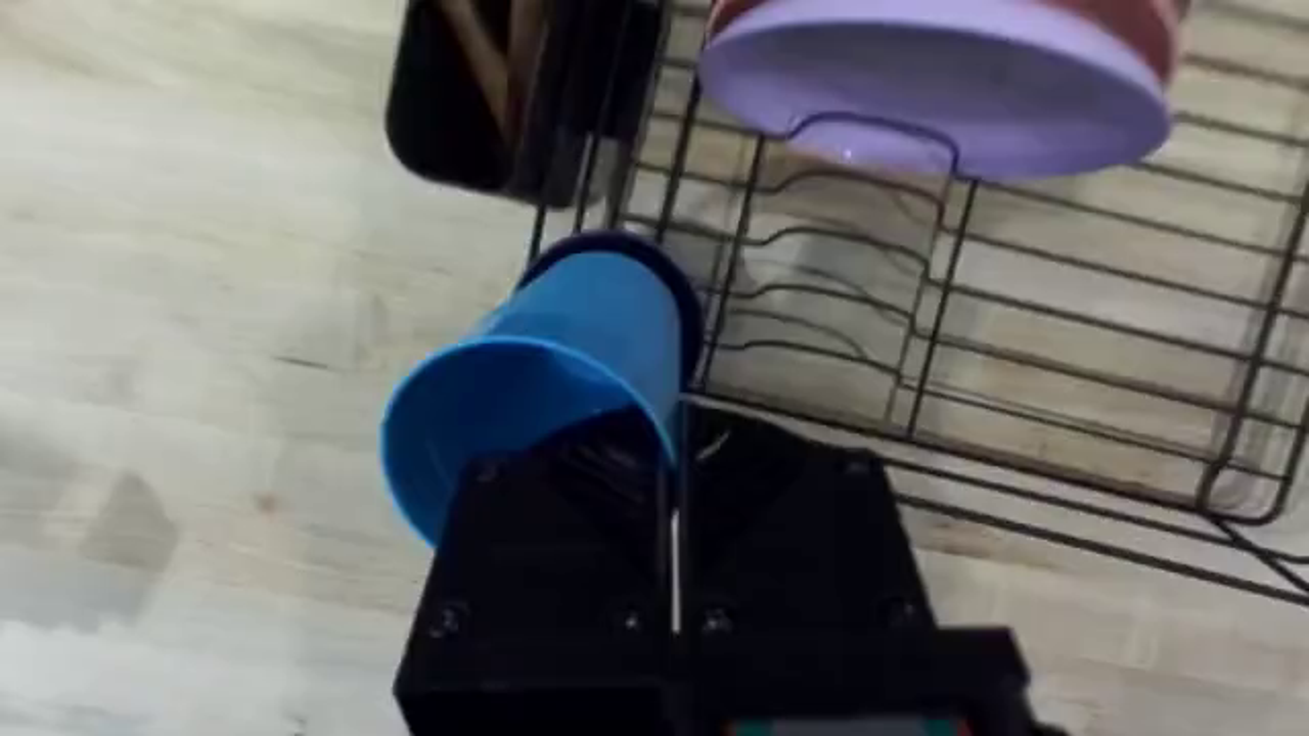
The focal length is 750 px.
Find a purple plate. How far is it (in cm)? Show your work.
Location: (992, 72)
Opposite edges: (704, 88), (1160, 88)
Size in the image = 1160 − 704 = 456 px
True size ≈ 17.2 cm
Distance from the camera = focal length × true size ÷ size in the image = 750 × 17.2 ÷ 456 = 28.3 cm
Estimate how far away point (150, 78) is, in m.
0.410
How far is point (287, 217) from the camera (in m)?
0.413
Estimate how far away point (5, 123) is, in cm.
41.7
